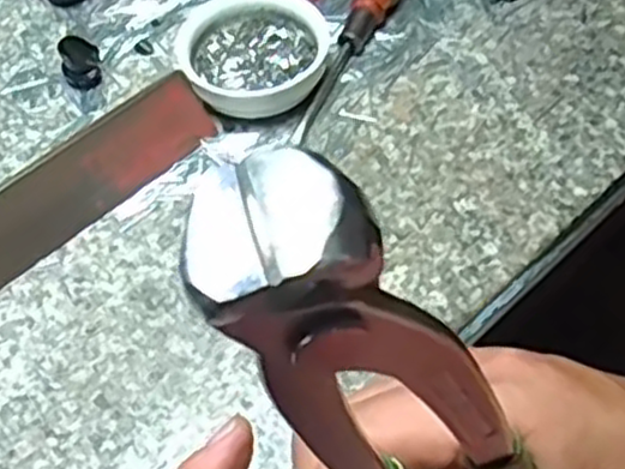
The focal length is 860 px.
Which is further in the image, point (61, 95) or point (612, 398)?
point (61, 95)

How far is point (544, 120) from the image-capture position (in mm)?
417

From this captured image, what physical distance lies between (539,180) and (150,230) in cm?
17.6

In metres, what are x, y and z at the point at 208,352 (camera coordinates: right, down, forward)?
(-0.042, 0.048, 0.349)

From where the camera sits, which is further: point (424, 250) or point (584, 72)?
point (584, 72)

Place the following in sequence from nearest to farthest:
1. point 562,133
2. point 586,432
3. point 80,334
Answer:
point 586,432, point 80,334, point 562,133

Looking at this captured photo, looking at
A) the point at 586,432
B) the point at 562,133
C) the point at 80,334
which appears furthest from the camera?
the point at 562,133

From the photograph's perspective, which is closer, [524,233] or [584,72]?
[524,233]

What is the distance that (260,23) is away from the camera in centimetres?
44.7

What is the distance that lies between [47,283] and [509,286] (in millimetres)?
197

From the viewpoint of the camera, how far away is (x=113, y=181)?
15.54 inches

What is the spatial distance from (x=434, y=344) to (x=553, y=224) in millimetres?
269

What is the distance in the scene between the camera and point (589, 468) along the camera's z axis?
0.205 m

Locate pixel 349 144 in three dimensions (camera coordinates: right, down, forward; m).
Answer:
(0.017, -0.043, 0.413)

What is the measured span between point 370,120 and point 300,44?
0.054 meters

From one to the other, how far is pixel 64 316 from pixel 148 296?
3.6 centimetres

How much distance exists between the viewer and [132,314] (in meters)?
0.361

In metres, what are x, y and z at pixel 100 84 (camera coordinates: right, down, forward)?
(-0.110, -0.078, 0.441)

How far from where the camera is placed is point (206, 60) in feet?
1.426

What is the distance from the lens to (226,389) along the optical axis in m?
0.340

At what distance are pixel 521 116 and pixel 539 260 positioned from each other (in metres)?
0.080

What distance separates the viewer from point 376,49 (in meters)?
0.447

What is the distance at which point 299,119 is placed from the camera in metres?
0.422
